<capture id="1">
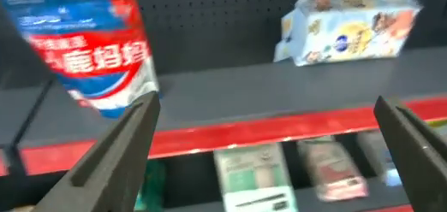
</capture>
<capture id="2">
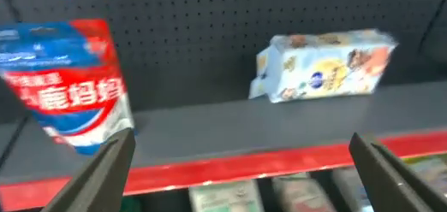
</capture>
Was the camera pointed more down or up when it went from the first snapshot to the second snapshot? Up.
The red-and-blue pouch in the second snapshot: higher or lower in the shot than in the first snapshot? Lower.
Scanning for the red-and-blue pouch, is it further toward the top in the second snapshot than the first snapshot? No.
